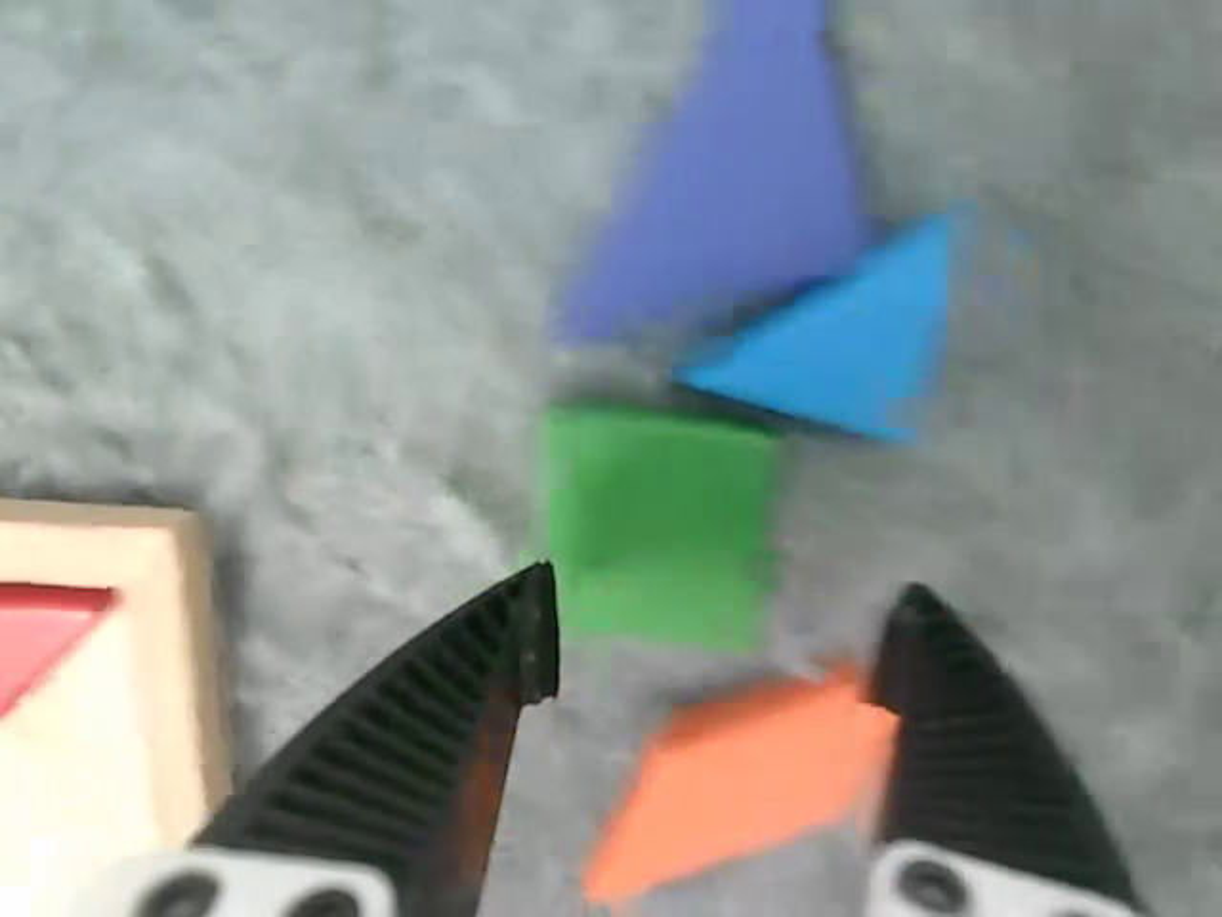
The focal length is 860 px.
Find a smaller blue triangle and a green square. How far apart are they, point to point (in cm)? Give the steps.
Smaller blue triangle: pixel (841, 344), depth ~ 12.7 cm
Green square: pixel (653, 518), depth ~ 13.2 cm
Gap in the image plane ~ 3.8 cm
Depth gap = 13.2 - 12.7 = 0.5 cm
Straight-line distance = sqrt(gap in the image plane**2 + depth gap**2) = sqrt(3.8**2 + 0.5**2) = 3.8 cm
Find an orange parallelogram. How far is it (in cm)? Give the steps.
Position in the image: (736, 774)
Edges: (703, 703), (758, 852)
Size in pixels = sqrt((758 - 703)**2 + (852 - 703)**2) = 159 px
Actual size ~ 2.8 cm
Distance = focal length * actual size / size in pixels = 860 * 2.8 / 159 = 15.1 cm
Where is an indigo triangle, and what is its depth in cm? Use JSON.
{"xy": [736, 201], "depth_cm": 12.2}
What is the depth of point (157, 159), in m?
0.128
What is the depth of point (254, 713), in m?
0.151
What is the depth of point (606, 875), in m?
0.151
